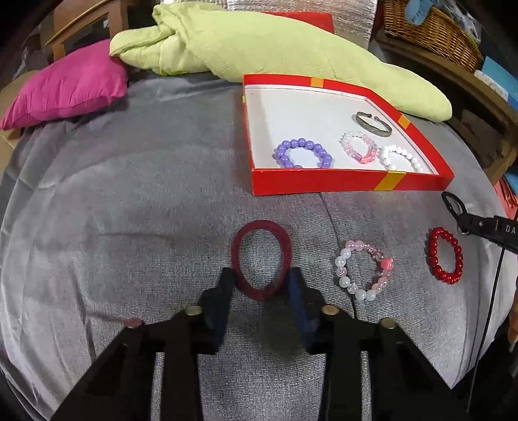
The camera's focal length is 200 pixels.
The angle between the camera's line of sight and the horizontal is 53°.
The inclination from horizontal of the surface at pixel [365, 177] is 87°.
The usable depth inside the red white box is 2 centimetres.
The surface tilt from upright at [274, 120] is 88°.
